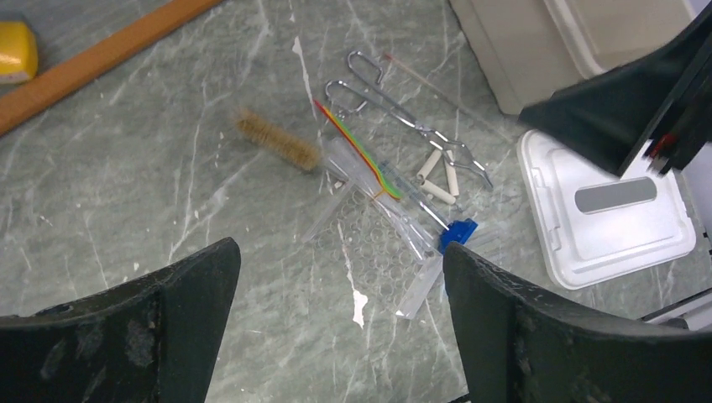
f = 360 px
Looking at the metal tweezers at (466, 161), you'd find the gripper off to the left in this shot.
On the horizontal axis of the image, the gripper is positioned relative to the beige bin at (545, 42) on the left.
